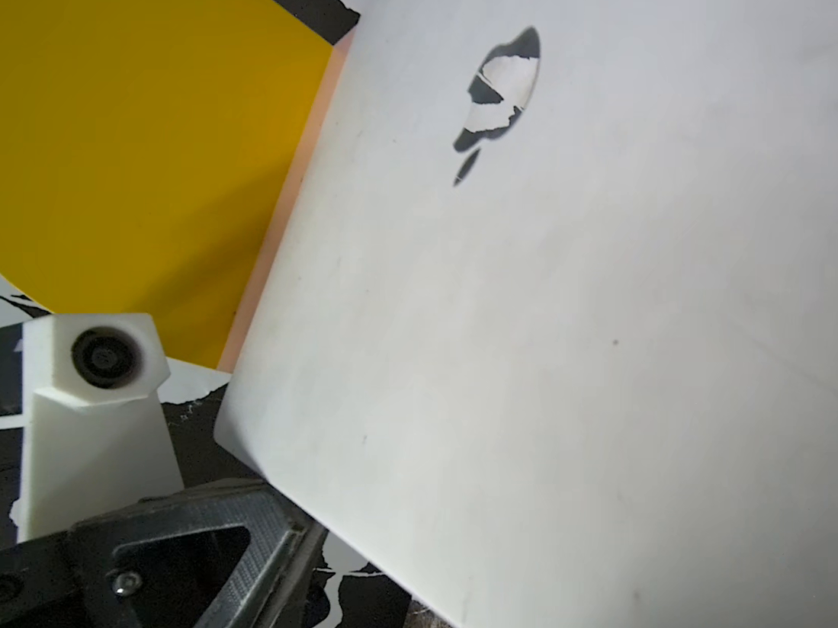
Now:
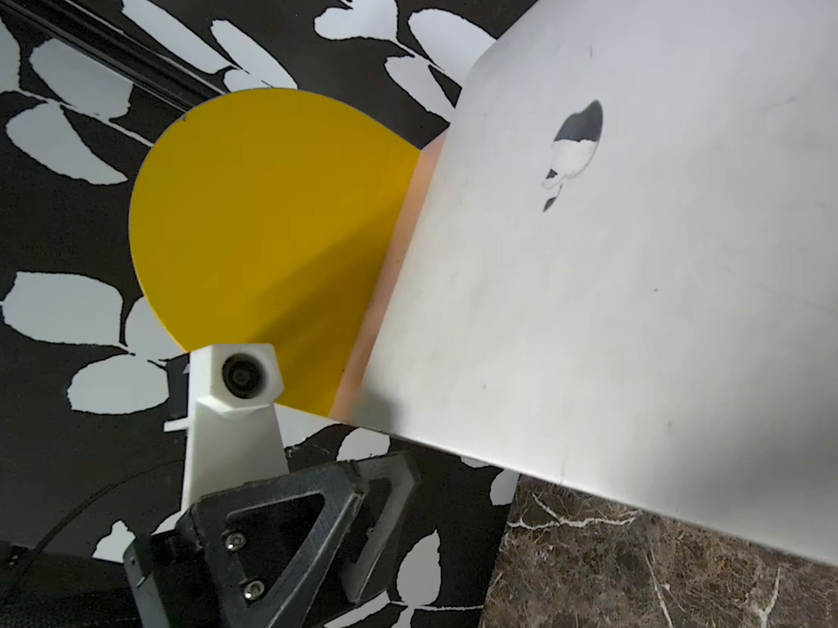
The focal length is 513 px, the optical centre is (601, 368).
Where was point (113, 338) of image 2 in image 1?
out of view
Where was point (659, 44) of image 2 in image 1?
out of view
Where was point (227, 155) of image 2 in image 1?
[53, 21]
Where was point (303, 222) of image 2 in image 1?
[171, 123]
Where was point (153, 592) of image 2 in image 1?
moved
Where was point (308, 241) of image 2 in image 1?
[179, 148]
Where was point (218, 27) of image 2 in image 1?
out of view
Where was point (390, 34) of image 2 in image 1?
out of view
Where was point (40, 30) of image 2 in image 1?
out of view
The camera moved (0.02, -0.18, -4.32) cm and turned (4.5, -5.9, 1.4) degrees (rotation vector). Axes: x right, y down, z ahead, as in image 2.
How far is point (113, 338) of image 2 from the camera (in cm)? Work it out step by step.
Match in image 1: out of view, so can't triangulate
Depth ≈ 56.7 cm
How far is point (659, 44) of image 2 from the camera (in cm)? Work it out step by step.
Match in image 1: out of view, so can't triangulate
Depth ≈ 17.5 cm
